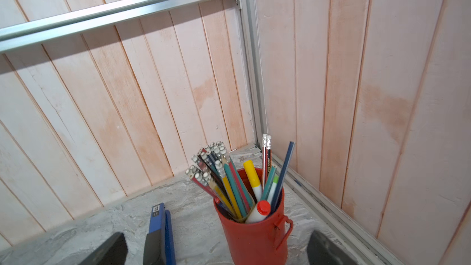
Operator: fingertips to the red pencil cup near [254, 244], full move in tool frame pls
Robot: Move the gripper 4.2 centimeters to the right, 11.9 centimeters down and 8.4 centimeters forward.
